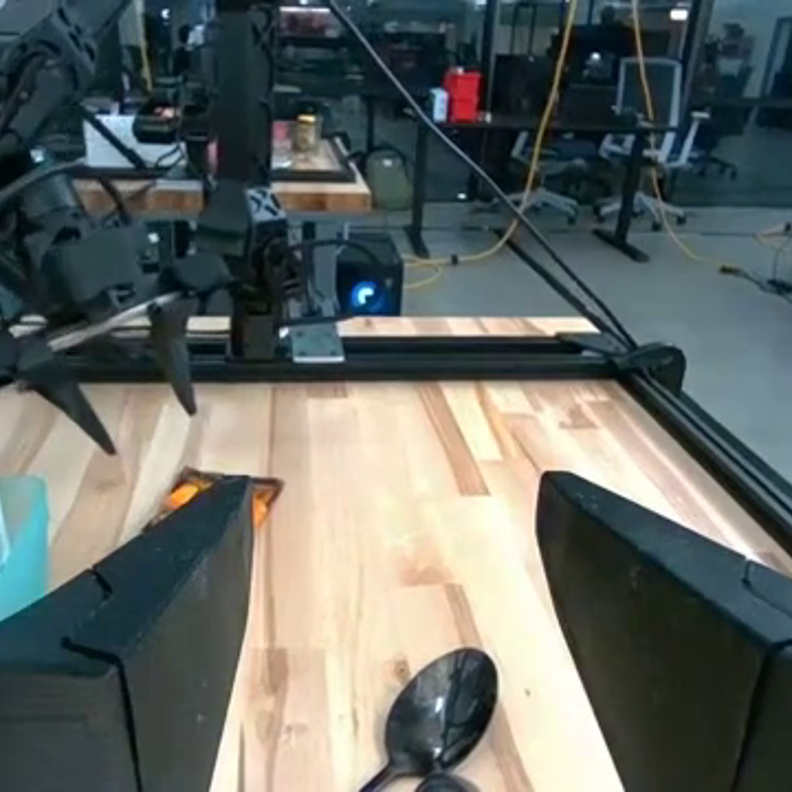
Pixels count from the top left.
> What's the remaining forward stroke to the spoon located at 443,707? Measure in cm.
17.5 centimetres
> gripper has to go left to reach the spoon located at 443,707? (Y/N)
N
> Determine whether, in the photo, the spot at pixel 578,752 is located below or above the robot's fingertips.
below
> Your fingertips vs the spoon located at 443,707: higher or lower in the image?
higher
